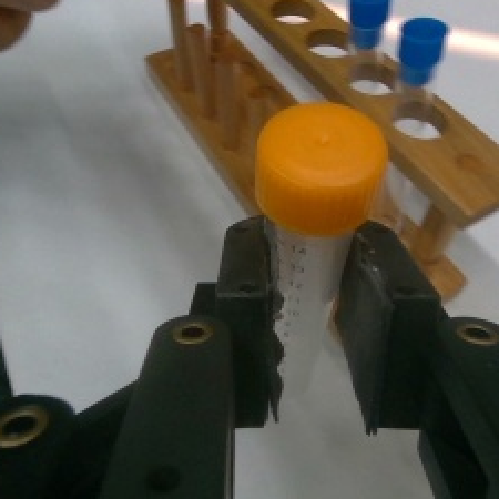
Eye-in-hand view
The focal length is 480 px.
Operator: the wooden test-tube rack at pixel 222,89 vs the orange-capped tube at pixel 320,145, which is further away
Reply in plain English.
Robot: When the wooden test-tube rack at pixel 222,89 and the orange-capped tube at pixel 320,145 are compared by camera distance, the farther is the wooden test-tube rack.
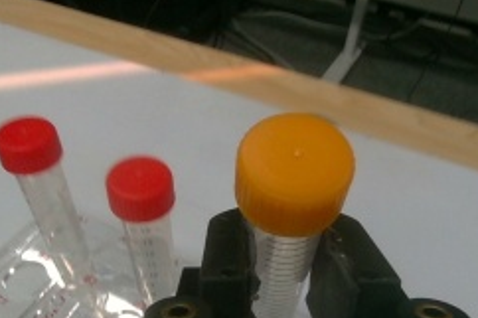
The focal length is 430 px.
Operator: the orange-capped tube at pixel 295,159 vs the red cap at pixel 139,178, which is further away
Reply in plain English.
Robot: When the orange-capped tube at pixel 295,159 and the red cap at pixel 139,178 are compared by camera distance, the farther is the red cap.
